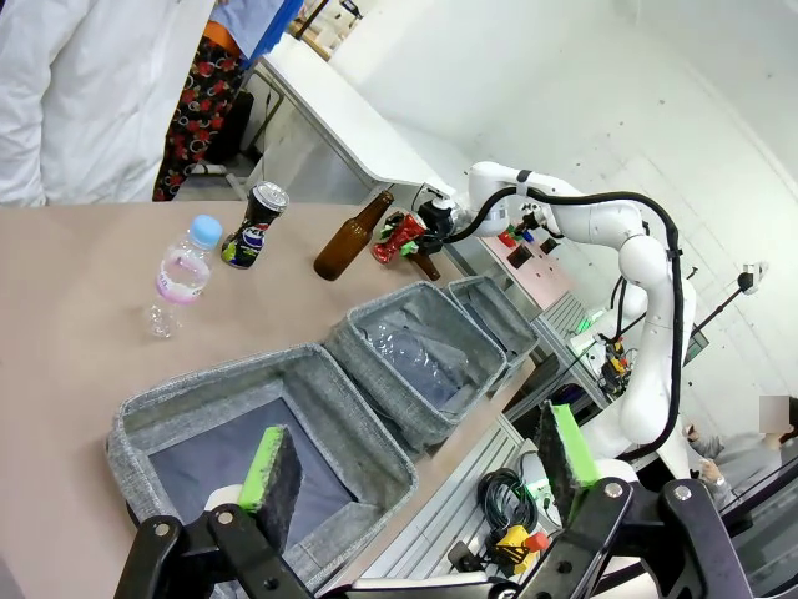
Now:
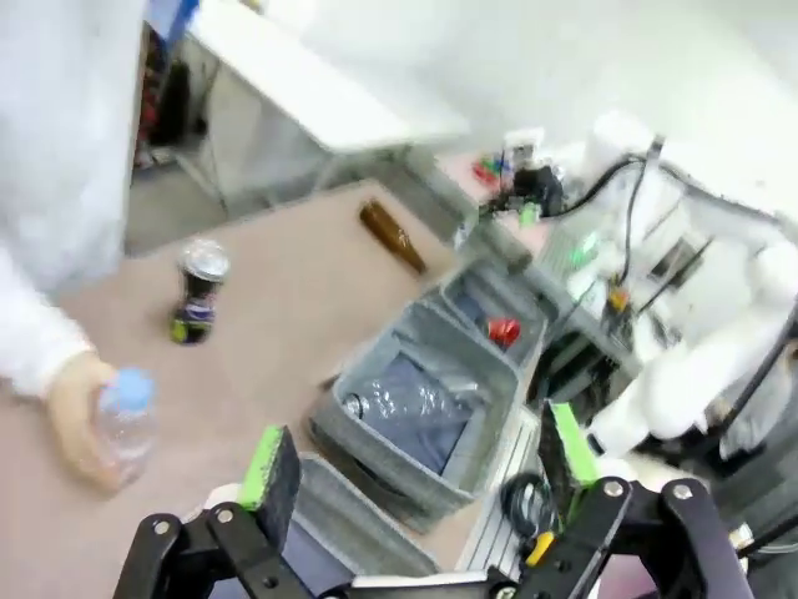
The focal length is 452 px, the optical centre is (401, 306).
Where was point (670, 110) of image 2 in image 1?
[690, 197]
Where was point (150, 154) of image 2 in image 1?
[203, 165]
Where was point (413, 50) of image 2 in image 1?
[457, 116]
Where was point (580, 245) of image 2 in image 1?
[588, 316]
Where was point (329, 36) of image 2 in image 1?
[383, 88]
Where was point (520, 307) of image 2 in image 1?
[516, 325]
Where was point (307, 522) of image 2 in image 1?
[302, 416]
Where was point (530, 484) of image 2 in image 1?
[505, 485]
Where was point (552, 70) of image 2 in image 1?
[584, 151]
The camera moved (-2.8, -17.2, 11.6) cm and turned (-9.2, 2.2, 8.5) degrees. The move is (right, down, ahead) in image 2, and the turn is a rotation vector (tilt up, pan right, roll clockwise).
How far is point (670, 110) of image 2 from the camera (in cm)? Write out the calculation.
Same point in image 1: (690, 197)
Lens distortion: too large to triangulate
Depth ≈ 263.3 cm
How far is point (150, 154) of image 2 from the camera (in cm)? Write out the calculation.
Same point in image 1: (203, 165)
Lens distortion: too large to triangulate
Depth ≈ 201.1 cm
